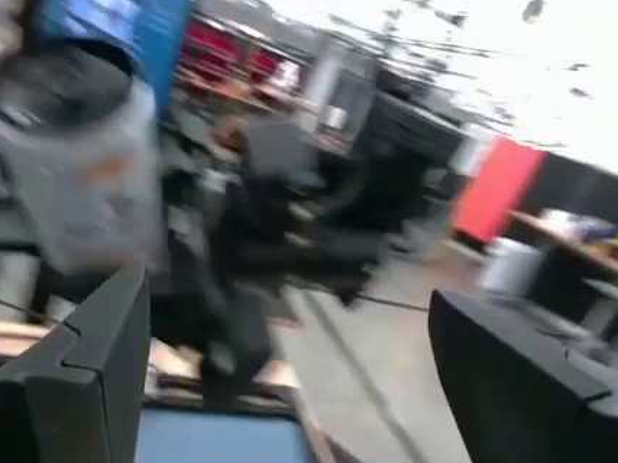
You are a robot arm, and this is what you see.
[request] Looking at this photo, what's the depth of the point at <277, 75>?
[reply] It's 474.7 centimeters away.
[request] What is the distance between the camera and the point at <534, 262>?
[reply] Maybe 440.4 centimeters.
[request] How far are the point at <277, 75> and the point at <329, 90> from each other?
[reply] Roughly 56.4 centimeters in a straight line.
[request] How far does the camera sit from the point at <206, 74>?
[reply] Roughly 485.2 centimeters from the viewpoint.
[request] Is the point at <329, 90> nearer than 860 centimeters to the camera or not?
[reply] yes
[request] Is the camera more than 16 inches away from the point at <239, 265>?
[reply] no
